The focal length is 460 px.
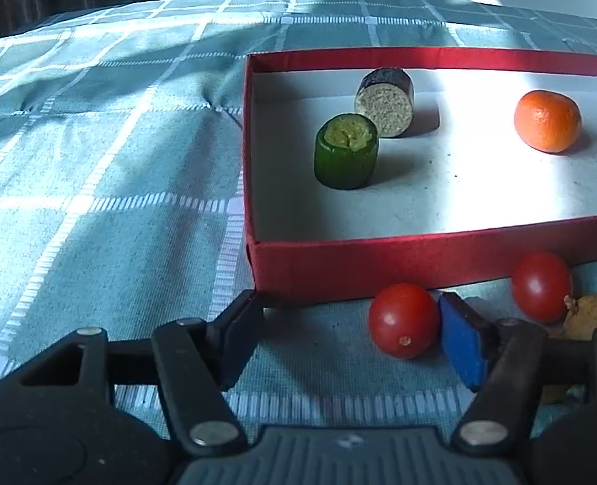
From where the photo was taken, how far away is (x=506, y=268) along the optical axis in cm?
17.1

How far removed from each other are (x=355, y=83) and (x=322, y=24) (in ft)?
0.610

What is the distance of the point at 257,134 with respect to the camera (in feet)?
0.880

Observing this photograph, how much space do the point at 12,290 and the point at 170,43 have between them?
310 mm

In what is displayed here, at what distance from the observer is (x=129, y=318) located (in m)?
0.170

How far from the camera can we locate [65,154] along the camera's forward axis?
0.854 feet

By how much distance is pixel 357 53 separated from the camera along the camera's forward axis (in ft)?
0.957

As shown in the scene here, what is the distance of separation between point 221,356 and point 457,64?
0.915 ft

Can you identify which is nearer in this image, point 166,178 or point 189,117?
point 166,178

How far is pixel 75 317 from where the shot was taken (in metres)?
0.169

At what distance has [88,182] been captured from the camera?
238 millimetres

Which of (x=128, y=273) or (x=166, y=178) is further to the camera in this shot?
(x=166, y=178)

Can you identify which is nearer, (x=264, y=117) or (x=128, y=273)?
(x=128, y=273)

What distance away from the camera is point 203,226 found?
210 millimetres

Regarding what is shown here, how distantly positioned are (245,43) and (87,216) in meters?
0.260

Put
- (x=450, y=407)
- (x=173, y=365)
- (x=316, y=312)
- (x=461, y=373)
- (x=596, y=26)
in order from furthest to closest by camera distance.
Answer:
(x=596, y=26), (x=316, y=312), (x=450, y=407), (x=461, y=373), (x=173, y=365)

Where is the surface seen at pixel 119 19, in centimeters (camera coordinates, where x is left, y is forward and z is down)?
(24.0, 51.1, -27.8)

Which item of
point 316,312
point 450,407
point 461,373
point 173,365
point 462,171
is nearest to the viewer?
point 173,365

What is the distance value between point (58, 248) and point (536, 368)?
201mm

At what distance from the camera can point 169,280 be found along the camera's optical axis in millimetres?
185

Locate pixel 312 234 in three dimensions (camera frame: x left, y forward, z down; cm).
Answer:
(-0.6, 20.2, -0.3)

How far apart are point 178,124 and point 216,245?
0.394 feet

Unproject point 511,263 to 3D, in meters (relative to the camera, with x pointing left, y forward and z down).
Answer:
(-0.084, 0.169, 0.010)
